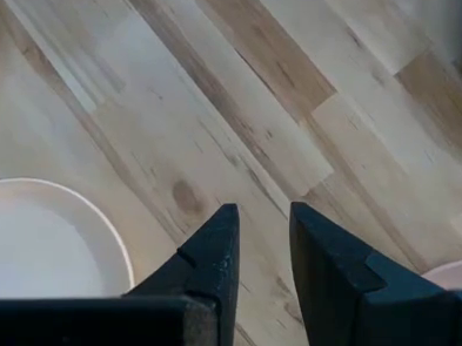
In which lateral direction, left or right, does the pale plate at (x=19, y=242) sit relative to the gripper? -> Left.
Up or down, and how much, to bring the fingers in line with the pale plate at (x=19, y=242) in the wrist camera picture? -> Down by 12.5 cm.
Please estimate how far the pale plate at (x=19, y=242) lies ahead of the gripper tips along its pointing axis. -> 17.5 cm.
